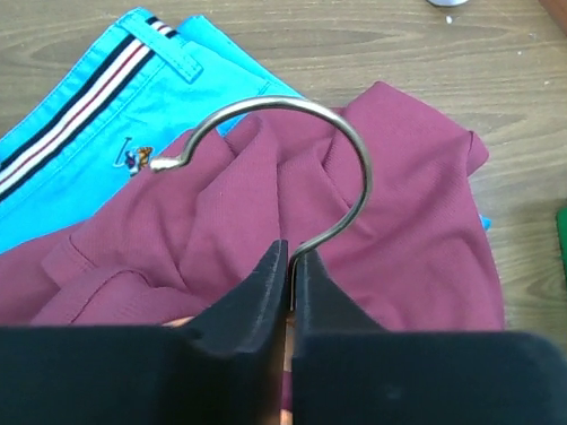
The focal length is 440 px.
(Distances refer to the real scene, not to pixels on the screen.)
Estimate the distance that separates pixel (442,227) and pixel (474,165). -> 5.2 centimeters.
whether pixel (83,112) is farther from the viewer than pixel (465,29) -> No.
Estimate the distance between the camera and pixel (442,227). -> 24.3 centimeters.
Determine whether pixel (487,15) or pixel (53,110) is closer to the camera. -> Pixel (53,110).
